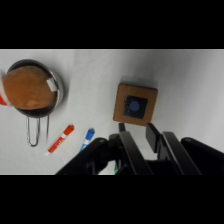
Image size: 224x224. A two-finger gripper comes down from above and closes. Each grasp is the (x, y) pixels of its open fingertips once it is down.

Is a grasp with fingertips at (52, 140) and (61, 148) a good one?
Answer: Yes

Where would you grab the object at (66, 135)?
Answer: [[55, 136], [65, 144]]

